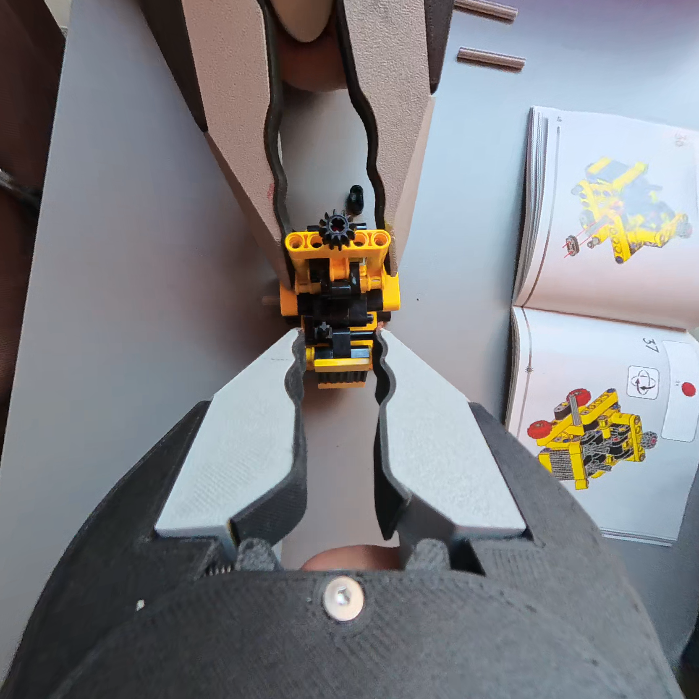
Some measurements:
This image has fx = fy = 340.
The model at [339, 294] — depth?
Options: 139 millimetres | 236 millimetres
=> 139 millimetres
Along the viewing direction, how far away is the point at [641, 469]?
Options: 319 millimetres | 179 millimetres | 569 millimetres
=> 179 millimetres
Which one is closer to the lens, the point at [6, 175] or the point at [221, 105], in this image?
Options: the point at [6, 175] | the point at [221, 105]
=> the point at [221, 105]
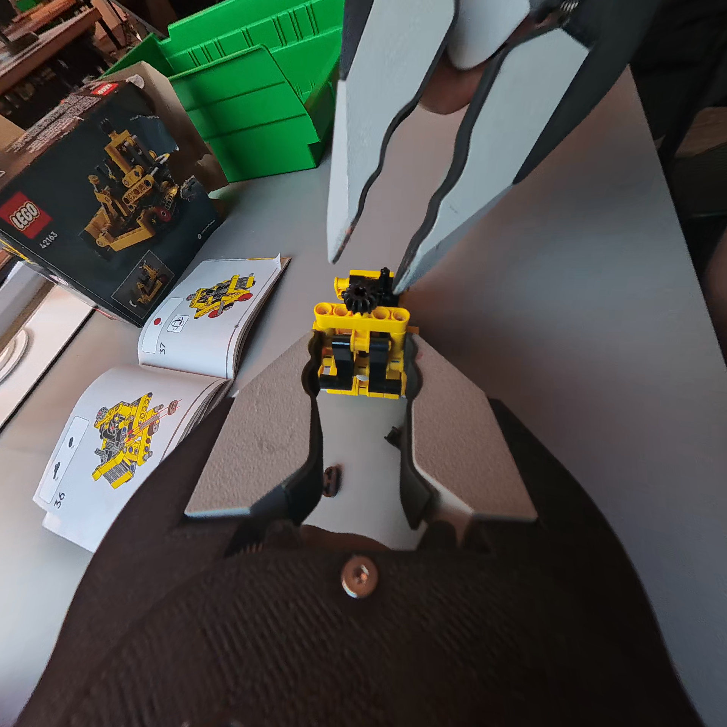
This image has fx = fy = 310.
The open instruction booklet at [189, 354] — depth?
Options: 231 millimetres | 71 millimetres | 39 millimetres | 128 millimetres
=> 231 millimetres
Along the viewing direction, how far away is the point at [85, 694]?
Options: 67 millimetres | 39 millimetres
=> 39 millimetres
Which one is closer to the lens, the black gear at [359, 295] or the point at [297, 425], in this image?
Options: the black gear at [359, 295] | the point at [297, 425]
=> the point at [297, 425]
